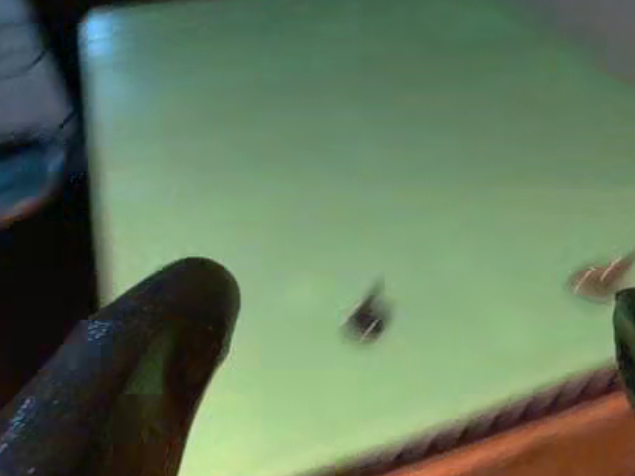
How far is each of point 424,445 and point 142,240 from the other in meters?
0.23

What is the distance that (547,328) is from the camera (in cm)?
33.9

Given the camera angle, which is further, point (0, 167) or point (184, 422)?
point (0, 167)

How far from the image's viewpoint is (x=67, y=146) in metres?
0.95

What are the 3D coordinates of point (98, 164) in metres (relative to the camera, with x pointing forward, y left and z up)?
(0.497, 0.168, 0.056)

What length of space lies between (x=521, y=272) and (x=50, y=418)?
341 mm

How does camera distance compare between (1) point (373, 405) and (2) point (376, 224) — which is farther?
(2) point (376, 224)

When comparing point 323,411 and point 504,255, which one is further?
point 504,255

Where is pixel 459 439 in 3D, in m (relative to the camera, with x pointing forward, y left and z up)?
(0.314, -0.073, -0.104)

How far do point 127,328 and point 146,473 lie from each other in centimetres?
1.7

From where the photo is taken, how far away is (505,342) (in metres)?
0.34

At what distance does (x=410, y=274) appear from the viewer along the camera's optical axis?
37.9 cm

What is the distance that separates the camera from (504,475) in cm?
32.4

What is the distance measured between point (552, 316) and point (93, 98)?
445 mm

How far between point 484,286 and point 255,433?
0.16 meters

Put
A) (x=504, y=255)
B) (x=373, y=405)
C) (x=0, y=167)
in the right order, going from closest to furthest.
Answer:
1. (x=373, y=405)
2. (x=504, y=255)
3. (x=0, y=167)

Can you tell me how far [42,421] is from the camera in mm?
64

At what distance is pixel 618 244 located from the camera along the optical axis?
378 mm

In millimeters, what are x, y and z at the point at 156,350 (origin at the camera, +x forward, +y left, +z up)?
(76, 19, -14)

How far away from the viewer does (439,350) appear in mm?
338

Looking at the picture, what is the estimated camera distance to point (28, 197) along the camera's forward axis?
2.849ft

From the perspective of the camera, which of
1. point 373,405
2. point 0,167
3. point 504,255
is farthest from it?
point 0,167

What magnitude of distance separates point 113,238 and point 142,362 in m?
0.38
